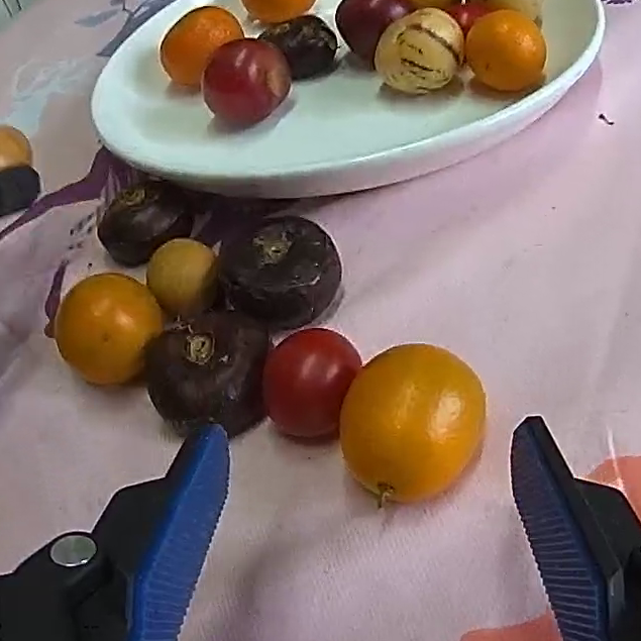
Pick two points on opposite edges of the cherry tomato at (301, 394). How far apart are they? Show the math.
Real span ≈ 3.1 cm
Endpoints: (286, 434), (327, 329)
Span in the image = √((327 - 286)² + (434 - 329)²) = 113 px
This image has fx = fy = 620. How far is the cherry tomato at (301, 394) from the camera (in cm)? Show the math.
Depth = focal length × real span / span in the image = 620 × 3.1 / 113 = 17.0 cm
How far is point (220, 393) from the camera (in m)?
0.17
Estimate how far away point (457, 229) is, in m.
0.22
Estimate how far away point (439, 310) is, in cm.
20.1
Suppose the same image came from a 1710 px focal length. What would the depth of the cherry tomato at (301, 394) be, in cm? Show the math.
Depth = focal length × real span / span in the image = 1710 × 3.1 / 113 = 46.9 cm
